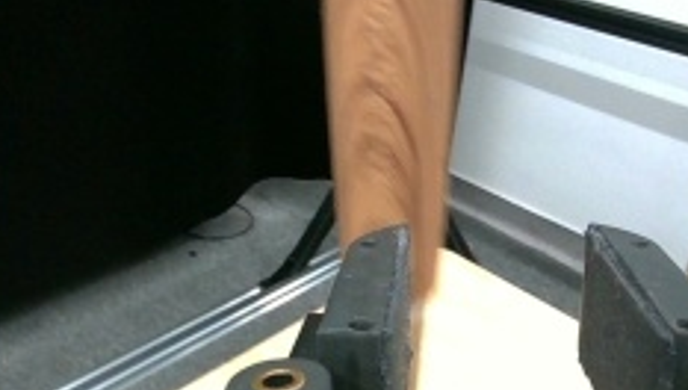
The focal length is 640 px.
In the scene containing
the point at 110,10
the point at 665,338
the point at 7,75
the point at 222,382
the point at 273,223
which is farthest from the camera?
the point at 273,223

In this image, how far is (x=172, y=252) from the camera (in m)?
1.711

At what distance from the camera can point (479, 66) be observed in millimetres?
1665

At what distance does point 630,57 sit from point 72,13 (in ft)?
3.592

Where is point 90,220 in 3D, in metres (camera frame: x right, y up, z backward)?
(-0.524, -0.056, -1.436)

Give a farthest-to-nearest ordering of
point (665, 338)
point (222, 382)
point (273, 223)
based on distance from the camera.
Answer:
point (273, 223), point (222, 382), point (665, 338)

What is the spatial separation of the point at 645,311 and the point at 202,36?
57.21 inches

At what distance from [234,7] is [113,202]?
0.496m

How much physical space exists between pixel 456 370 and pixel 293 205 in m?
1.421

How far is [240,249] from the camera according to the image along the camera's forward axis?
1714mm

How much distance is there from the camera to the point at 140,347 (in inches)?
55.46

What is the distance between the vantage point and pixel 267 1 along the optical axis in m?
1.534

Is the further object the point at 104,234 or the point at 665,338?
the point at 104,234

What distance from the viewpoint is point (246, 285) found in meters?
1.594

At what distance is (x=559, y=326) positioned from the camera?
535mm

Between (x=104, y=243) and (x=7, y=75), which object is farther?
(x=104, y=243)

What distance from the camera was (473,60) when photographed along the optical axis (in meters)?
1.678

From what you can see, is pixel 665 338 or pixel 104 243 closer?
pixel 665 338

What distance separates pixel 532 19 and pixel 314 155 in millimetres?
681

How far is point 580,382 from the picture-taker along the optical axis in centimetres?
47.7

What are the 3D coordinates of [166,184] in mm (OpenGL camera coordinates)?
(-394, 20, -1539)

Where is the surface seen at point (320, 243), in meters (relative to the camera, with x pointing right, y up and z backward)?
(-0.053, -0.121, -1.597)

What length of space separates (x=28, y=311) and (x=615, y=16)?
1355mm
